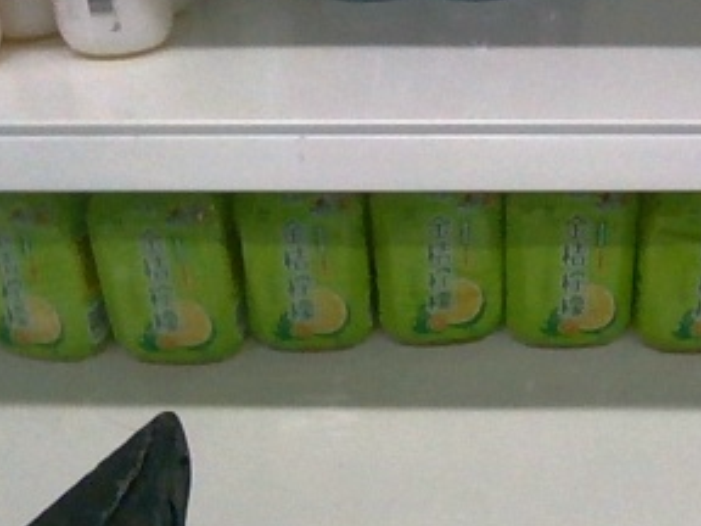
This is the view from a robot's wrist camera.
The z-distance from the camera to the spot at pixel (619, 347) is 72.7 cm.
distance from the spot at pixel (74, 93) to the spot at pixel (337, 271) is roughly 23.5 cm
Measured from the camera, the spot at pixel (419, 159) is 48.5 cm away.
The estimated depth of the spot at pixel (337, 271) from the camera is 70.5 cm.
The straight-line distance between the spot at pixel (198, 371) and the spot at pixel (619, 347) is 31.6 cm.
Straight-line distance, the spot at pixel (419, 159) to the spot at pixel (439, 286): 23.5 cm.
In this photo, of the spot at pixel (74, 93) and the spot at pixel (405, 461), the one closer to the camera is the spot at pixel (74, 93).
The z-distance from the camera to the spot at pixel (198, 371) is 74.9 cm.
